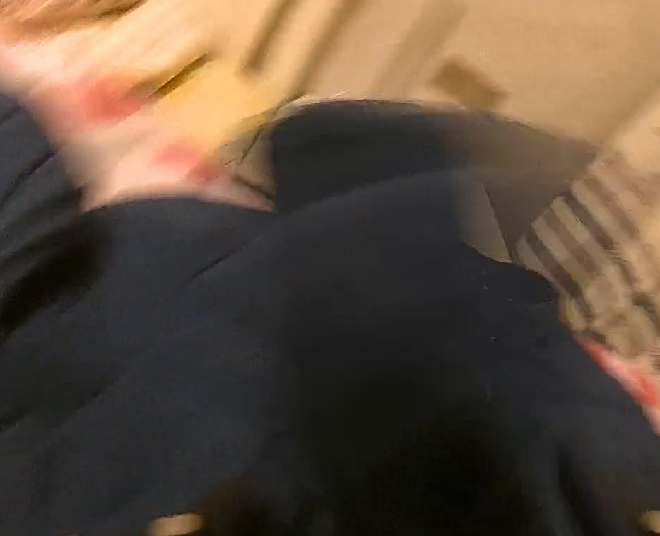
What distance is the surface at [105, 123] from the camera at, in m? 0.287 m
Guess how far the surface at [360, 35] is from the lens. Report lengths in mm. 873 mm
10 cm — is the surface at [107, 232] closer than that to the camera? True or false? false
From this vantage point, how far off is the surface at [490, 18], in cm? 81.2 cm
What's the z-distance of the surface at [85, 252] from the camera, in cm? 19.7 cm
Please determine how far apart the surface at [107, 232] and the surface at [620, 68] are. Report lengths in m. 1.103 m
